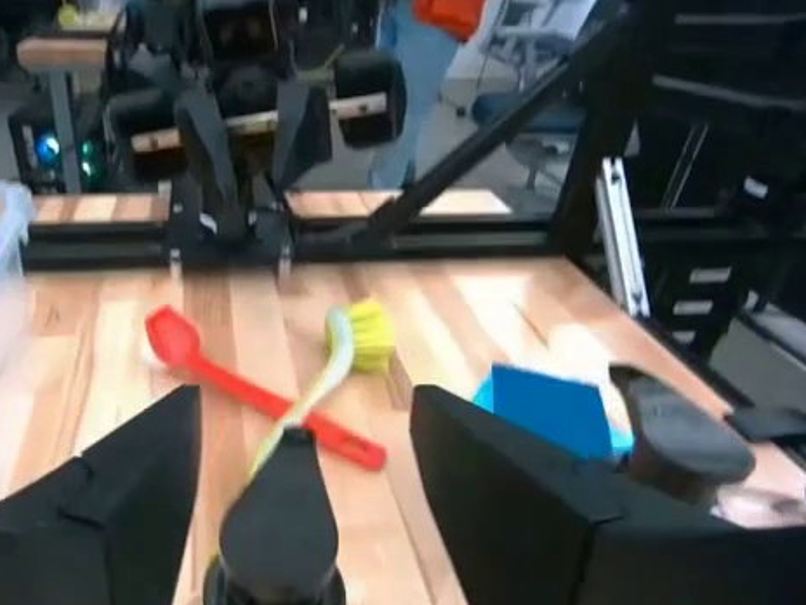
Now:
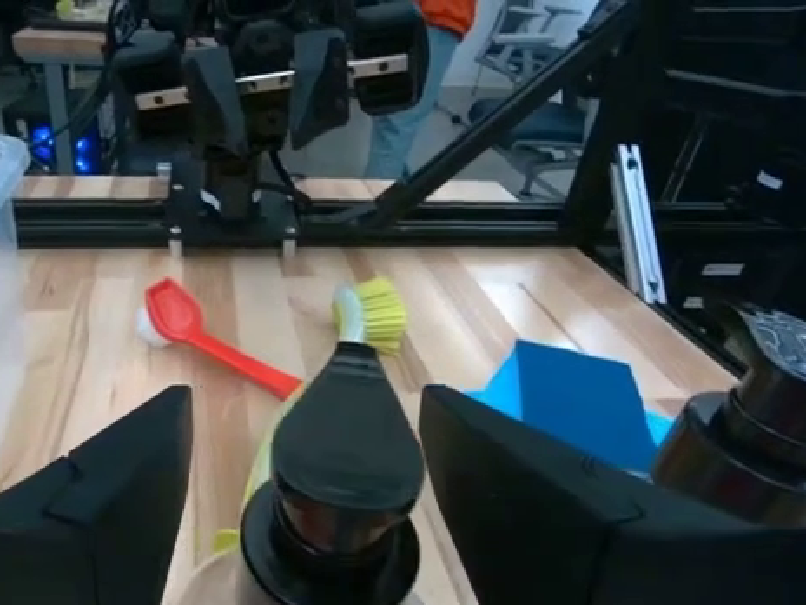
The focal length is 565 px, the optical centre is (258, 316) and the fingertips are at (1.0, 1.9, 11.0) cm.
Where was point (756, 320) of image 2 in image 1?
[648, 401]
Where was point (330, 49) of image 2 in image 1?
[311, 99]
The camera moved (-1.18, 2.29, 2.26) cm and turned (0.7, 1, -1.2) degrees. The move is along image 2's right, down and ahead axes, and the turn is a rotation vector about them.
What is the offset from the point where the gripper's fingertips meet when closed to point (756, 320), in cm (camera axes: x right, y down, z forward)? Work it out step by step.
Same point in image 1: (648, 401)
Lens distortion: small
With the camera's turn undone = (648, 401) rotated by (-0.7, -1, 1.2) degrees = (632, 415)
Parallax in x = 632 - 756 = -124 px
Pixels from centre = 632 - 258 = 374 px
Depth = (focal length * move right - pixels from centre * move ahead) / parallax = (565 * (-1.18) - 374 * 2.26) / (-124) = (-666.7 - 845.24) / (-124) = -1511.94 / (-124) = 12.2 cm
Right of the camera = (x - centre x) * depth / focal length = (756 - 258) * 12.2 / 565 = 10.8 cm
Down from the camera = (y - centre y) * depth / focal length = (320 - 316) * 12.2 / 565 = 0.1 cm
Offset = (right, down, depth) - fingertips = (10.8, 0.1, 12.2) - (1.0, 1.9, 11.0) = (9.8, -1.8, 1.2) cm
Between the fingers? no
